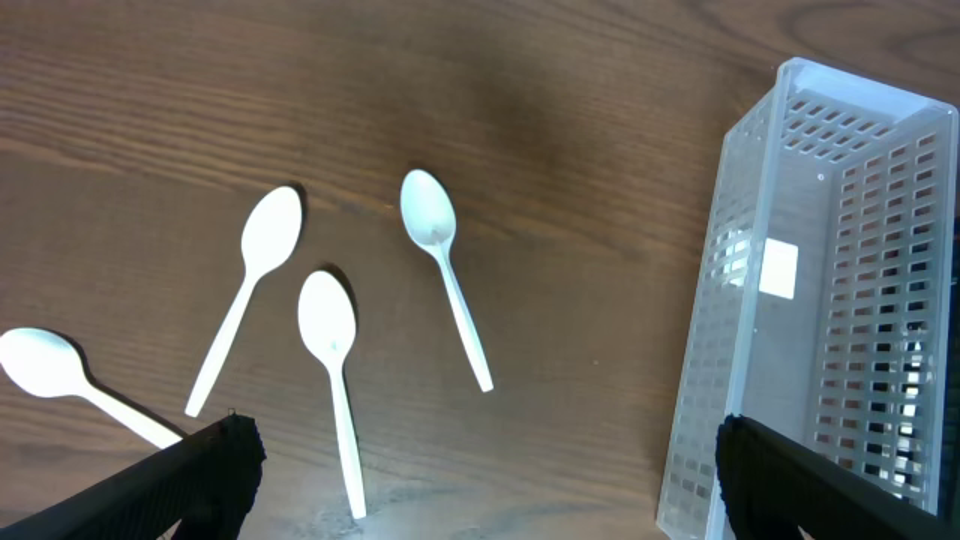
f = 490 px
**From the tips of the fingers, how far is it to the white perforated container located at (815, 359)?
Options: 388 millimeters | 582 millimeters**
388 millimeters

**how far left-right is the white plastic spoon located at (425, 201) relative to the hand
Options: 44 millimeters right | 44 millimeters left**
44 millimeters left

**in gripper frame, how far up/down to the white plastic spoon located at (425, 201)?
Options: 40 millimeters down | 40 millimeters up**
40 millimeters down

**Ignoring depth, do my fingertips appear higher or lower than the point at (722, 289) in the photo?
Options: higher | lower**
lower

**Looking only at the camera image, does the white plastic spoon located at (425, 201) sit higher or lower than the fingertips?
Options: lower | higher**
higher

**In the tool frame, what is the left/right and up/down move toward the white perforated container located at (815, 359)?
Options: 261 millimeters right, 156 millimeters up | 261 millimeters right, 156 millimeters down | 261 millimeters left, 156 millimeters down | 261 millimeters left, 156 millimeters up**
261 millimeters right, 156 millimeters down

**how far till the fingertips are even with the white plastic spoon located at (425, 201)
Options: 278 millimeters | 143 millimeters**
278 millimeters

